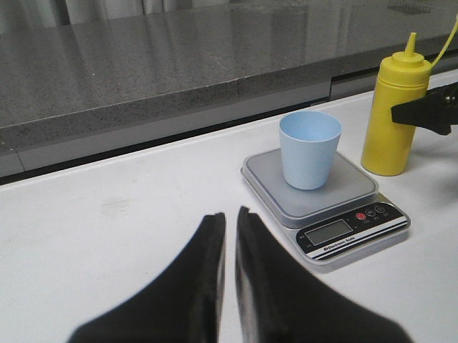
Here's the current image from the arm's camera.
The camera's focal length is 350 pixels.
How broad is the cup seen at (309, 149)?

~6.7 cm

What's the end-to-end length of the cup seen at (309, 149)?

~10.2 cm

